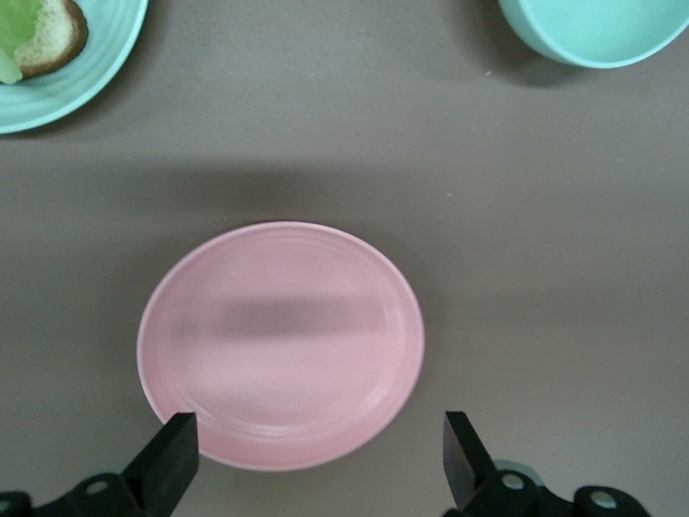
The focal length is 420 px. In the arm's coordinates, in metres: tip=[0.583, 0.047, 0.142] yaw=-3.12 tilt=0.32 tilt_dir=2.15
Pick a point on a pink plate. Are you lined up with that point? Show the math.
Pink plate: pixel (281, 344)
Spot straight below the gripper: (297, 280)
Gap right in the picture ≈ -0.015 m
Gap up in the picture ≈ -0.051 m
Picture right, in the arm's axes = (cos(yaw), sin(yaw)) = (cos(-3.12), sin(-3.12)) = (-1.000, -0.022)
Picture up, in the arm's axes = (-sin(yaw), cos(yaw)) = (0.022, -1.000)
Move = gap right × picture right + gap up × picture up = -0.015 × (-1.000, -0.022) + (-0.051) × (0.022, -1.000) = (0.014, 0.051) m
New position = tip + move = (0.583, 0.047) + (0.014, 0.051) = (0.597, 0.098) m
Distance to move = √(0.014² + 0.051²) = 0.053 m
Lined up (within 0.02 m)? 0.053 ≥ 0.02, so no
